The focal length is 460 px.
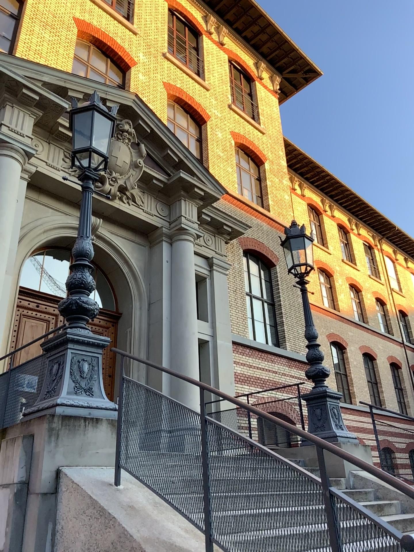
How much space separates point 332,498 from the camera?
1.93m

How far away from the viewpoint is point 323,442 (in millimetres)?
2012

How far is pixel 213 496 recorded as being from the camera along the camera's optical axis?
2656mm

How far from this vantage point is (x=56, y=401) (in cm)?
381

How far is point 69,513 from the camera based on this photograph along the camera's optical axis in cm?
317

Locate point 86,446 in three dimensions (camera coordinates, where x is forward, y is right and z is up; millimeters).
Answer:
(3650, -954, -1402)

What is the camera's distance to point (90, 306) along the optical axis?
4.51 meters

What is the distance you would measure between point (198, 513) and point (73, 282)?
2.68m

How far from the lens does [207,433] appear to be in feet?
9.24

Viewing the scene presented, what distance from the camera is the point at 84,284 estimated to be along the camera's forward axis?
4.61 meters

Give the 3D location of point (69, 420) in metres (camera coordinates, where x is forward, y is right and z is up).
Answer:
(3.67, -1.10, -1.20)

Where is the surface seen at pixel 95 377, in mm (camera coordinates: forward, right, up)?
(4133, -1003, -966)

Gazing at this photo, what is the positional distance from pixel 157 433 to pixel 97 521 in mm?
652

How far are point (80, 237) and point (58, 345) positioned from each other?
44.4 inches

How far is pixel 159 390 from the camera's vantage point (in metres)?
3.34

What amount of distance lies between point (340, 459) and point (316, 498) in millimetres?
254
